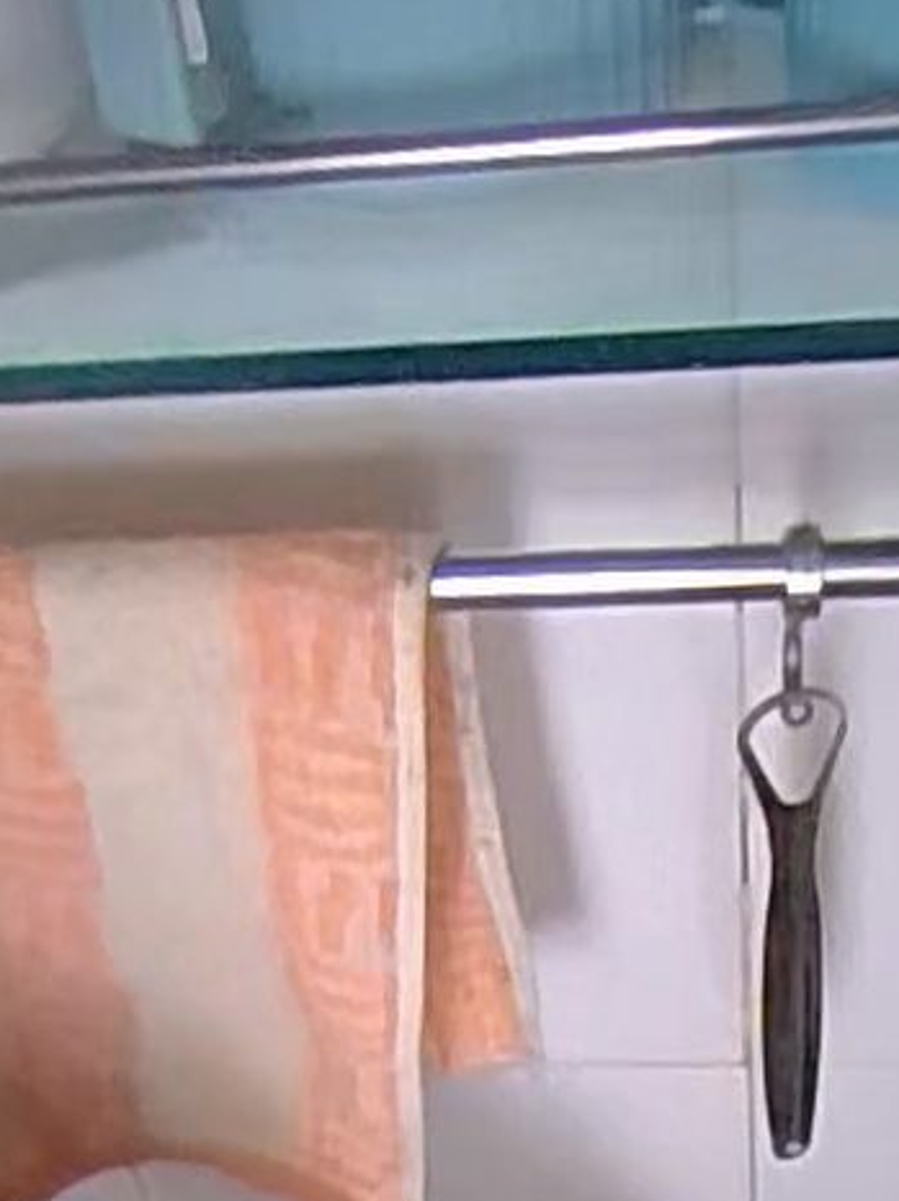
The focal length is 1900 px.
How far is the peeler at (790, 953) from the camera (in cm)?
42.9
